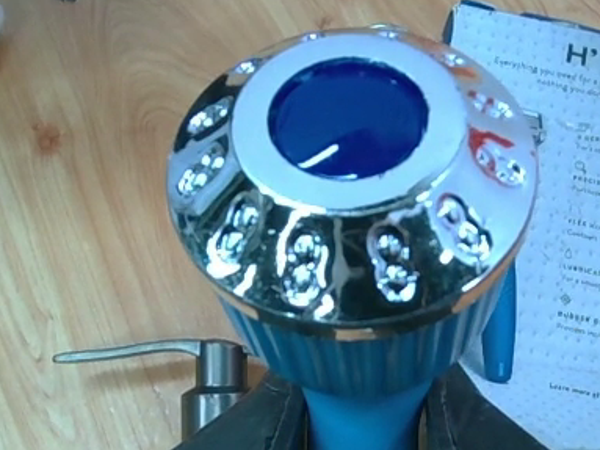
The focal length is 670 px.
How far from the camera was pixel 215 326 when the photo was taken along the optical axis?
10.99 inches

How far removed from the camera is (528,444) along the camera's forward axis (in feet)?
0.272

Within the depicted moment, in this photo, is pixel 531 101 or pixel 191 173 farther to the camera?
pixel 531 101

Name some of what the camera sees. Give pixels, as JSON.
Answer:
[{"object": "water faucet", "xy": [354, 195]}]

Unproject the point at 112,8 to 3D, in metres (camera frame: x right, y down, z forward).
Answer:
(-0.090, -0.104, 0.345)

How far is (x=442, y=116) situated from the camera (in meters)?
0.071

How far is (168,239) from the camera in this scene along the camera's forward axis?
0.971 ft

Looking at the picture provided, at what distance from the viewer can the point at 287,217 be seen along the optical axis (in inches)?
2.68

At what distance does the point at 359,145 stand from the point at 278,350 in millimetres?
25

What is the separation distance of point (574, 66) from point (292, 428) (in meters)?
0.248

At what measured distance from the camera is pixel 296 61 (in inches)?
3.06

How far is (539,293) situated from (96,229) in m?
0.186

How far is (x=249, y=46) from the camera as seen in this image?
33.5 cm

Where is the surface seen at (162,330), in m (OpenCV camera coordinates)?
(-0.056, 0.043, 0.280)

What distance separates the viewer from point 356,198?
67 mm

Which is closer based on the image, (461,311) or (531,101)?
(461,311)

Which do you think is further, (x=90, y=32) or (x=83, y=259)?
(x=90, y=32)
